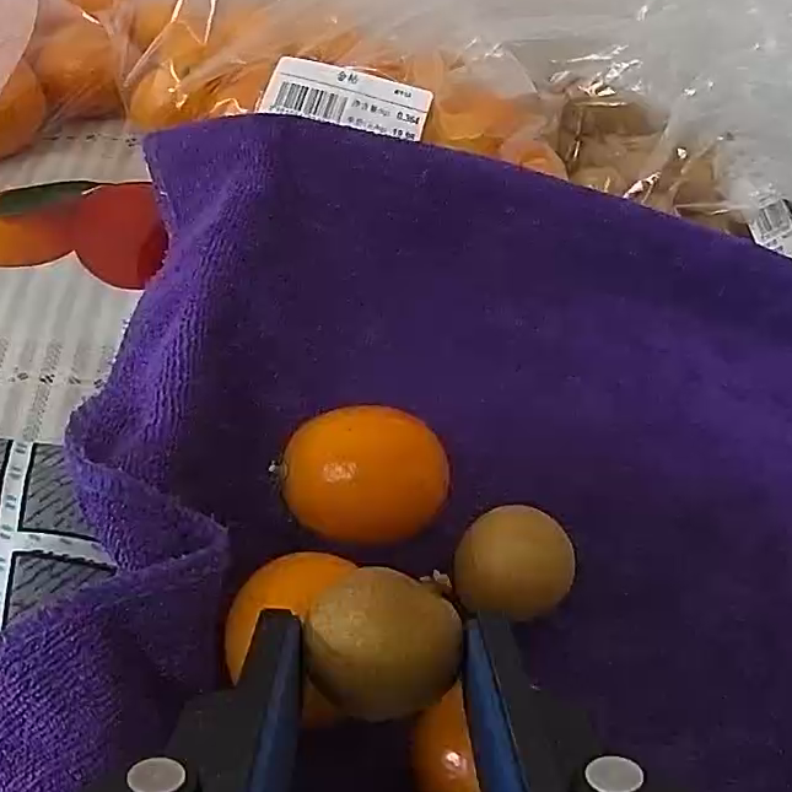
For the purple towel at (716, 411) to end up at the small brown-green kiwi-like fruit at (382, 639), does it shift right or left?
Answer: Left
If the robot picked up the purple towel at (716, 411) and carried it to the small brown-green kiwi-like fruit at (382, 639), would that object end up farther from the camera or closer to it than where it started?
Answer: Closer
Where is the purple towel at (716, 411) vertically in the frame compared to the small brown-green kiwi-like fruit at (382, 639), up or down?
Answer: Up
